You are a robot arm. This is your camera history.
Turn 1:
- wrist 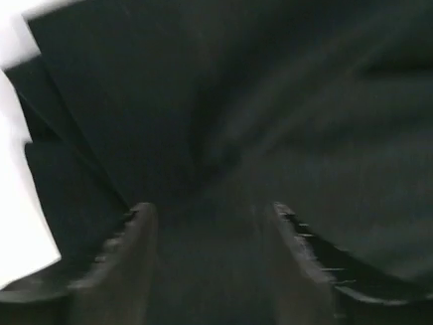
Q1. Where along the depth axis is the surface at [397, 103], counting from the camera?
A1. 189 mm

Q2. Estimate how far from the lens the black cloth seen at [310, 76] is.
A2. 177 mm

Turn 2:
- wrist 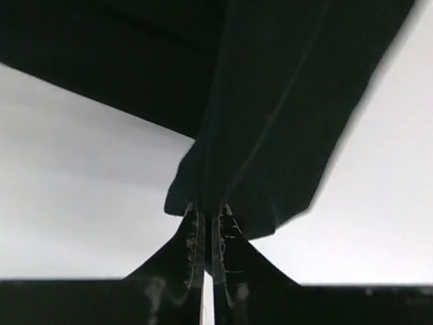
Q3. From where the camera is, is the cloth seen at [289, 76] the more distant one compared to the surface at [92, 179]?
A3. no

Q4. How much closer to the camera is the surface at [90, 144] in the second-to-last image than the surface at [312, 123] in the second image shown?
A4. 113 mm

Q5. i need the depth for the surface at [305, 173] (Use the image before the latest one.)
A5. 193 mm

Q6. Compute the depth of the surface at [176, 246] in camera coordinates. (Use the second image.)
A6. 100 mm

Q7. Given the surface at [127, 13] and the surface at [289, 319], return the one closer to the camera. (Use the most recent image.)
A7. the surface at [289, 319]

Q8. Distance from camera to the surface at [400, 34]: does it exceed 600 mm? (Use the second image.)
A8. no

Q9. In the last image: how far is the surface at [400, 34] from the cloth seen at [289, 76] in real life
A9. 87 mm

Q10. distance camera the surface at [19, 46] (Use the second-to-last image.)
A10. 158 mm

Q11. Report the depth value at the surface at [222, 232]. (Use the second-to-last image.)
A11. 198 mm

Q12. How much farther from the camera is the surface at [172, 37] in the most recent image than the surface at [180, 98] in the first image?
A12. 87 mm

